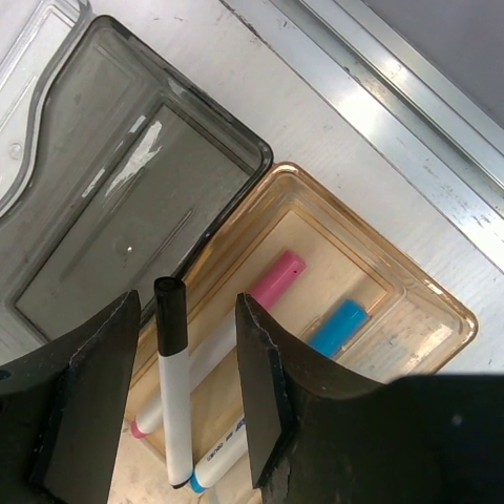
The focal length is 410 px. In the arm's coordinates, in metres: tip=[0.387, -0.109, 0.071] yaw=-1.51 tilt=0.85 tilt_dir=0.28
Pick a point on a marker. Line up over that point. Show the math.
Marker: at (169, 289)
Spot straight below the gripper: (187, 303)
Gap right in the image ≈ -0.006 m
Gap up in the image ≈ 0.005 m
Image right, in the arm's axes = (cos(yaw), sin(yaw)) = (cos(-1.51), sin(-1.51)) = (0.061, -0.998)
Image up, in the arm's axes = (-sin(yaw), cos(yaw)) = (0.998, 0.061)
Move = gap right × image right + gap up × image up = -0.006 × (0.061, -0.998) + 0.005 × (0.998, 0.061) = (0.005, 0.006) m
Goal = tip + move = (0.387, -0.109) + (0.005, 0.006) = (0.392, -0.103) m
Length of the move = √(0.005² + 0.006²) = 0.008 m
Lined up to begin with (within 0.02 m)? 0.008 < 0.02, so yes
